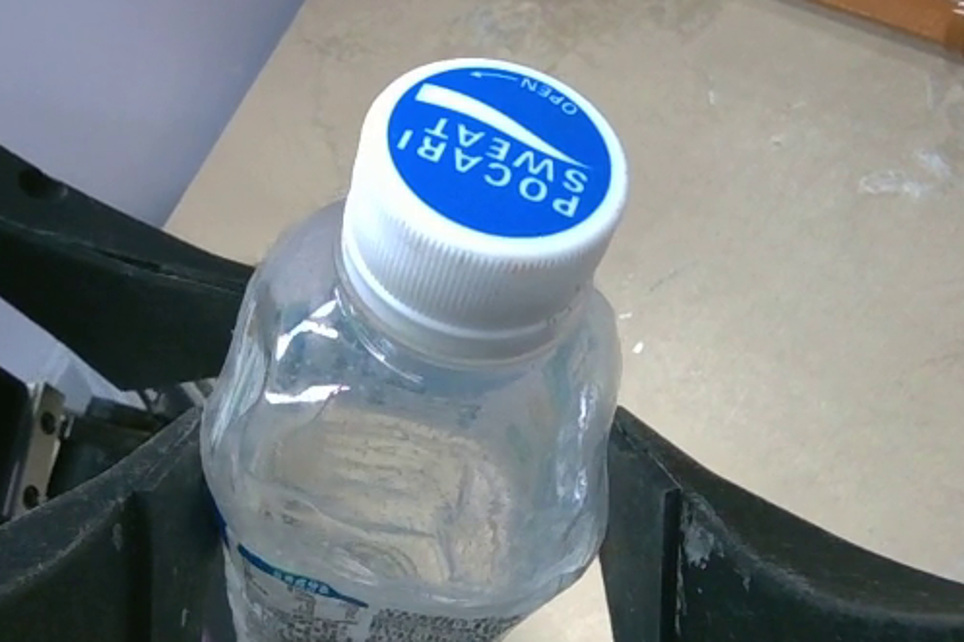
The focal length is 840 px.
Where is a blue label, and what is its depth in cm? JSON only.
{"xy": [501, 158], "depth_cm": 9.0}
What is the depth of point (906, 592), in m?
0.068
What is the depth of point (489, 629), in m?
0.126
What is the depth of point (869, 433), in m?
0.399
